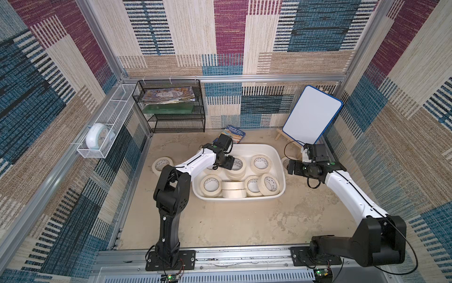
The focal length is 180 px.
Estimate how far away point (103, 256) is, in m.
0.78
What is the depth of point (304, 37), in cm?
83.1
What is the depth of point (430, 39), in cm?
58.1
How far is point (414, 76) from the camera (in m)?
0.63
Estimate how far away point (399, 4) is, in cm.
69.1
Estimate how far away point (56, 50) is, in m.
0.60
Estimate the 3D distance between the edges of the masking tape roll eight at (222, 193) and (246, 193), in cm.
11.7
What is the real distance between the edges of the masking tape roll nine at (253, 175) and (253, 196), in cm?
11.3
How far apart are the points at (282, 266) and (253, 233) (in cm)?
16.7
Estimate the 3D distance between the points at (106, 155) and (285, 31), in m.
0.92
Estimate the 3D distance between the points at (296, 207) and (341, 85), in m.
0.72
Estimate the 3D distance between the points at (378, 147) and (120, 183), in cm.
125.7
